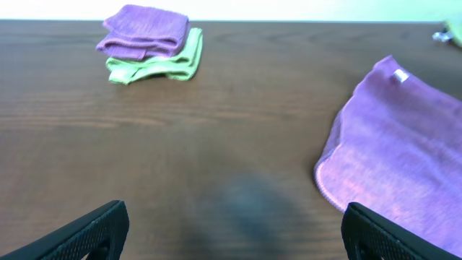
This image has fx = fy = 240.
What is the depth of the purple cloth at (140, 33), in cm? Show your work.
Real size ≈ 11.5 cm
Opposite edges: (108, 29), (185, 39)
Apparent size = √((185 − 108)² + (39 − 29)²) = 78 px
Depth = focal length × real size / apparent size = 240 × 11.5 / 78 = 35.4 cm
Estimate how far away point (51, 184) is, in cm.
24.4
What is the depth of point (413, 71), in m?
0.45
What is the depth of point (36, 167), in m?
0.26
